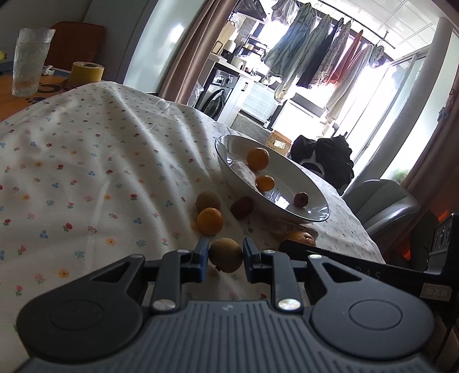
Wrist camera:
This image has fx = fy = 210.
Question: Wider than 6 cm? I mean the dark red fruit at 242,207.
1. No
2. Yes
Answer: 1

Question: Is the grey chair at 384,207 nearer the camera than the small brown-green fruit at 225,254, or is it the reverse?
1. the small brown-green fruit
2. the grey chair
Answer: 1

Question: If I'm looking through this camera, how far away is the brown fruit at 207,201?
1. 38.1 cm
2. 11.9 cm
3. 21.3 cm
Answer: 3

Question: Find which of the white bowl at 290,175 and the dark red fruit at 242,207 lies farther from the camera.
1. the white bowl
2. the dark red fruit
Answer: 1

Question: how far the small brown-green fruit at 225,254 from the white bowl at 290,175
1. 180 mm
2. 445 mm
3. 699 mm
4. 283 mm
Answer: 4

